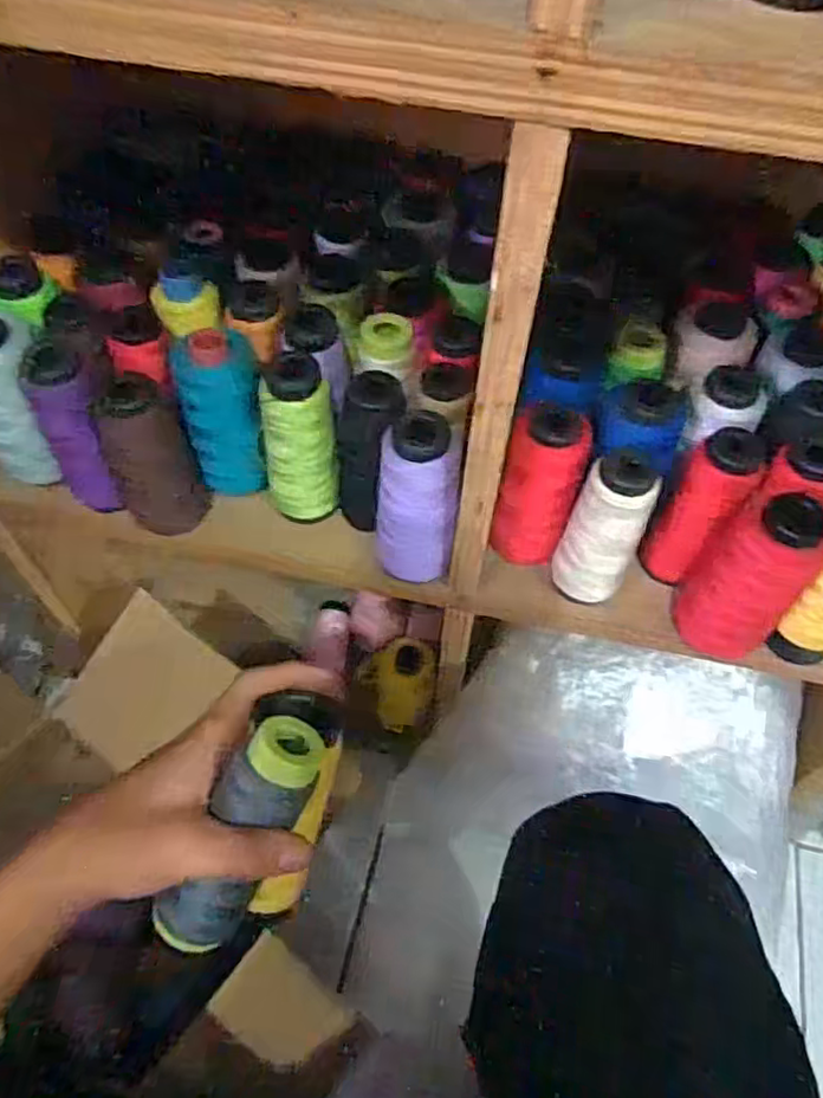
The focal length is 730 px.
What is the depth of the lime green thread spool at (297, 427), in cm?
45.4
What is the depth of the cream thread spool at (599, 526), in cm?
42.7
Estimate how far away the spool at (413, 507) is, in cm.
42.2
